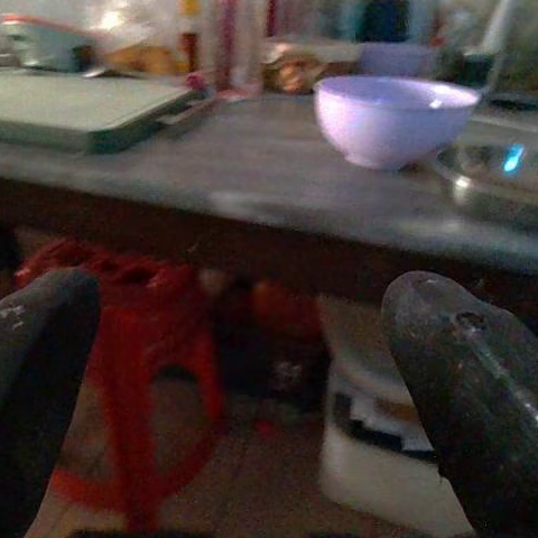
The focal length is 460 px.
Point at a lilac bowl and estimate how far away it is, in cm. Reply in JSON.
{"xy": [385, 122], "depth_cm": 35.5}
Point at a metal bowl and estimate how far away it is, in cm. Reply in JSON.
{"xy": [515, 195], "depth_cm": 30.4}
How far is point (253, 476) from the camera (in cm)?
90.1
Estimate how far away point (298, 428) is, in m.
0.990
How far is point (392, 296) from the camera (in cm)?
9.9
